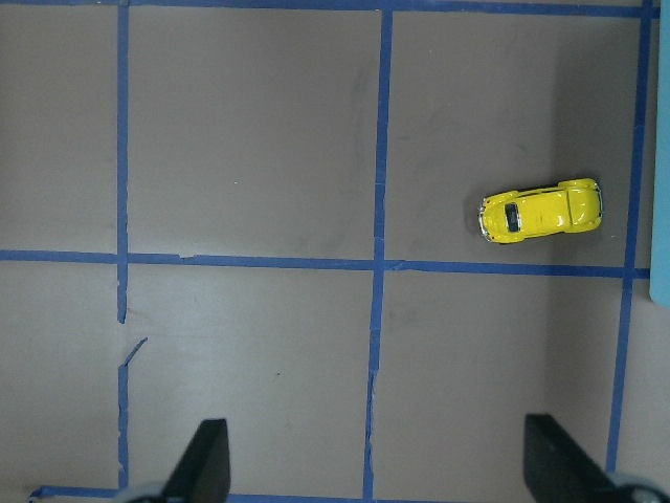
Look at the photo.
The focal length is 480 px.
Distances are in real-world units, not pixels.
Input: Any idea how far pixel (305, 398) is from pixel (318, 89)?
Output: 29.7 cm
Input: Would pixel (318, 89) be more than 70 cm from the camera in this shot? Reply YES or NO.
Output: NO
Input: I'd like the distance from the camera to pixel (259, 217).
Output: 46.1 cm
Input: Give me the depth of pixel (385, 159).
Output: 45.4 cm
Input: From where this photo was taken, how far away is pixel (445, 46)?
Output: 44.4 cm
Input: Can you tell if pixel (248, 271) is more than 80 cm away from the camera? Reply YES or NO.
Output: NO
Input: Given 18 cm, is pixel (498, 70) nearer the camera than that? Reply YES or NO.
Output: NO
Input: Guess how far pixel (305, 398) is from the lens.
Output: 47.7 cm
